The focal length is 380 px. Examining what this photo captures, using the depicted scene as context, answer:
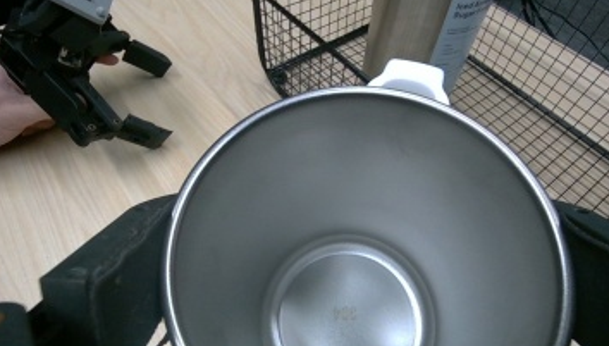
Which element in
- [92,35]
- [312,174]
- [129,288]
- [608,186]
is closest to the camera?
[129,288]

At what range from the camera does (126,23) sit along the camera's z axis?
45.4cm

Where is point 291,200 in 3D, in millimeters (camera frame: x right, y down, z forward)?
(-3, 8, 102)

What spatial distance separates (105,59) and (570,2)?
6.433ft

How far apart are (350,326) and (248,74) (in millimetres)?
342

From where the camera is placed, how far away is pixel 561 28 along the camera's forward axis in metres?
1.52

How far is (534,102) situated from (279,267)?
37.6 cm

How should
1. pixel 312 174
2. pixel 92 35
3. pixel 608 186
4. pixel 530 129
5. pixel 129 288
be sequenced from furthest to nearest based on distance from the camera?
pixel 530 129, pixel 608 186, pixel 92 35, pixel 312 174, pixel 129 288

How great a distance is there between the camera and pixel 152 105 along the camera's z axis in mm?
380

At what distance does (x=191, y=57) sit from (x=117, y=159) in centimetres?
14.4

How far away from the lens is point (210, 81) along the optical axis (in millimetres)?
398

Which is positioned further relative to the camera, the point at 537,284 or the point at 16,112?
the point at 16,112

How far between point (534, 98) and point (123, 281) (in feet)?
1.39

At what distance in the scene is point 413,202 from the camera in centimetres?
10.0

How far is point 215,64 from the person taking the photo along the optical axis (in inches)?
16.26

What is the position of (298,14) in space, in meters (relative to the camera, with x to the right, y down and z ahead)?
(-0.007, -0.195, 0.467)

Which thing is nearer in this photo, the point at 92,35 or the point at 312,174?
the point at 312,174

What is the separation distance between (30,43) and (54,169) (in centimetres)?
11.0

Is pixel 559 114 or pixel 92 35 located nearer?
pixel 92 35

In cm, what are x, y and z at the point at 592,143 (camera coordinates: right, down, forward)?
(27.6, -2.8, 34.4)

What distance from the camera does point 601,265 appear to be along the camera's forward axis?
0.07m

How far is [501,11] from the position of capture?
48.3cm

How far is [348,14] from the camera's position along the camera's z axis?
0.46 meters
